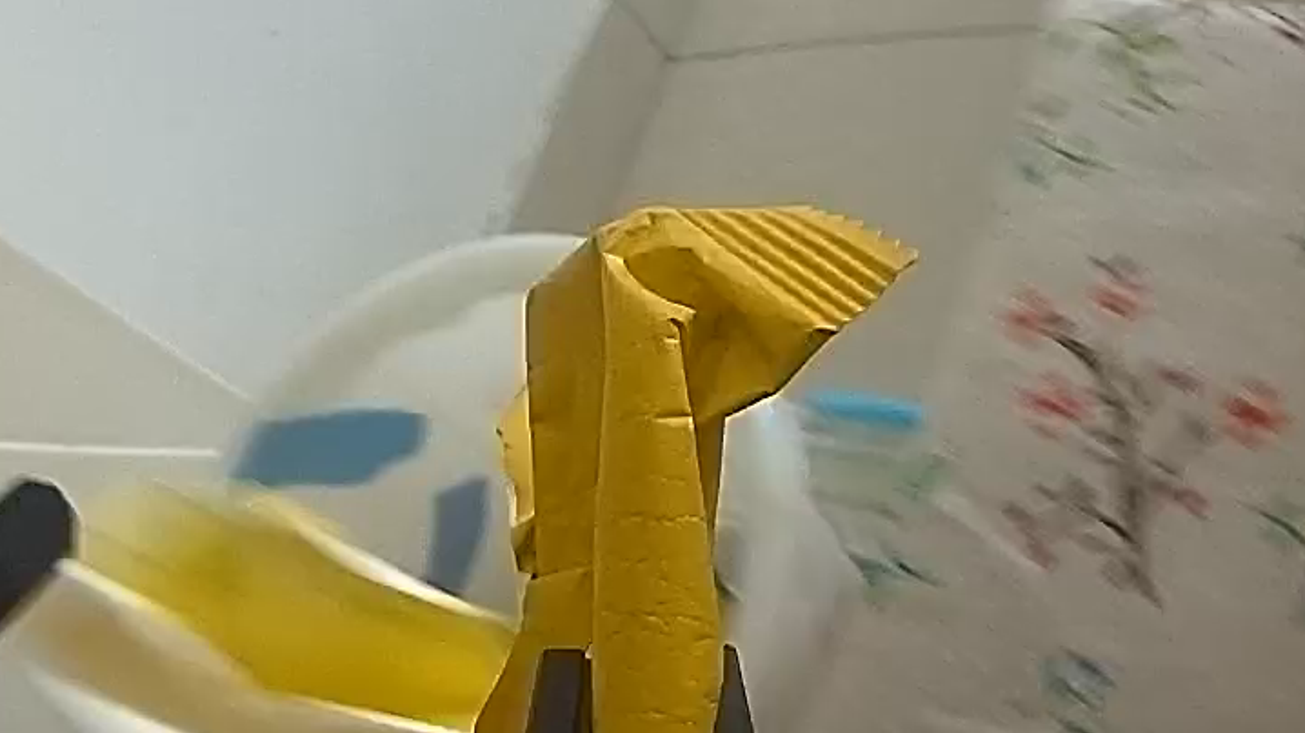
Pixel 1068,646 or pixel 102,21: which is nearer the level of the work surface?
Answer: pixel 1068,646
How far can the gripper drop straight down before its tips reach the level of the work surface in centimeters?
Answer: 6.7
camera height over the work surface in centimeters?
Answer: 18.1
